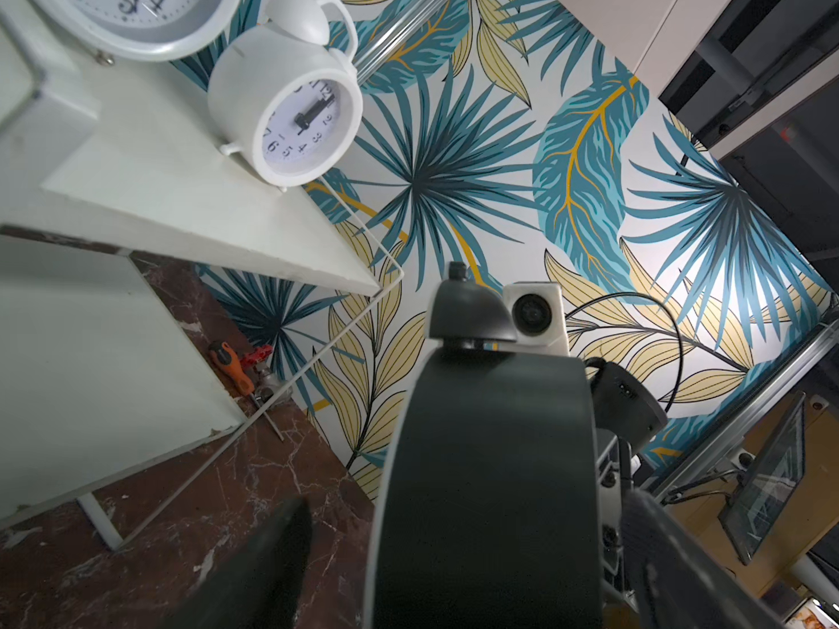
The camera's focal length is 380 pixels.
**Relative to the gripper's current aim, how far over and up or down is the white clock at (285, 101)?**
left: 4.4 in, up: 3.1 in

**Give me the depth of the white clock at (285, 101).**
9.3 in

